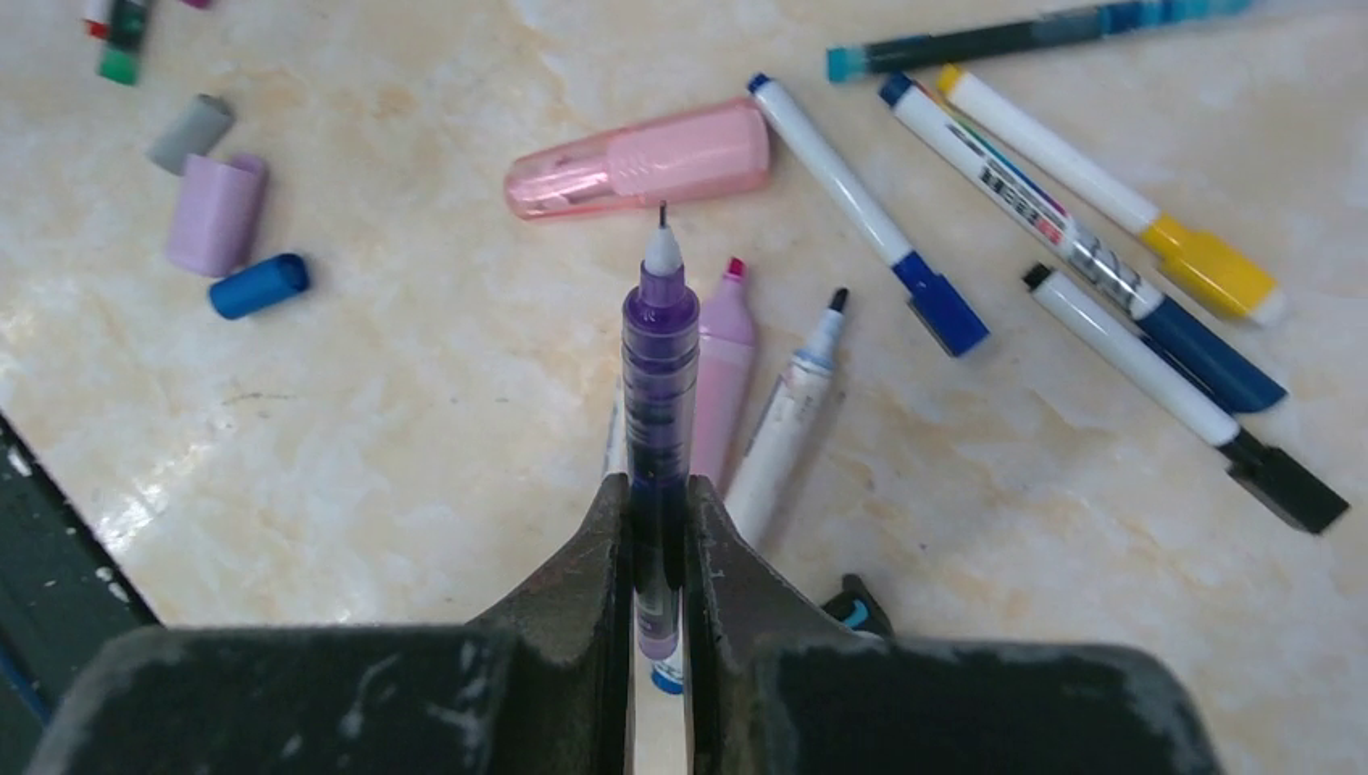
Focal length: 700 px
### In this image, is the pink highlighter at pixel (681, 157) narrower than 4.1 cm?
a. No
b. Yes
b

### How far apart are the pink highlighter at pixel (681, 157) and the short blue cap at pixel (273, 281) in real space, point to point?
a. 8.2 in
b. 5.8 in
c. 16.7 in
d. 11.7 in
b

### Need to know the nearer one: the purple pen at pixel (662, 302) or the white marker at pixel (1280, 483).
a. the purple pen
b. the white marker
a

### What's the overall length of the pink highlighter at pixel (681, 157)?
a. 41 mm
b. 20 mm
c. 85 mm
c

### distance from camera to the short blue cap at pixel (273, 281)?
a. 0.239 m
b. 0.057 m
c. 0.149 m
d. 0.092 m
a

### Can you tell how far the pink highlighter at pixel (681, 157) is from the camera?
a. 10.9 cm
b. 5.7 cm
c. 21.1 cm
c

